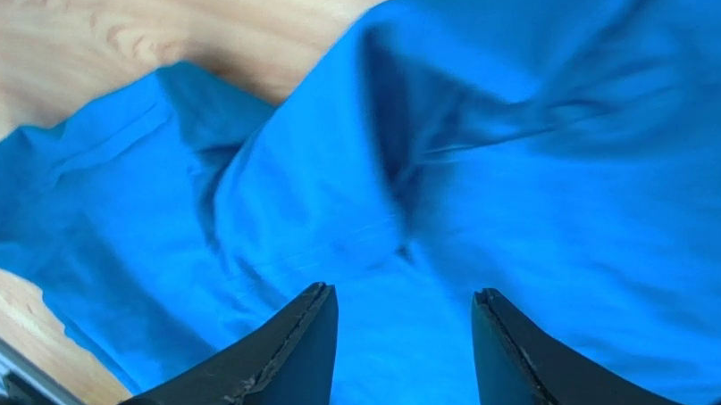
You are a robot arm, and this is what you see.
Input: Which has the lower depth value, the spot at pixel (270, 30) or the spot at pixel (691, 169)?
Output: Pretty sure it's the spot at pixel (691, 169).
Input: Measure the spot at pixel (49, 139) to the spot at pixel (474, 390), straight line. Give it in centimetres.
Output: About 28.4 cm apart.
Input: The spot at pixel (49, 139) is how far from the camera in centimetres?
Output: Estimated at 35.6 cm.
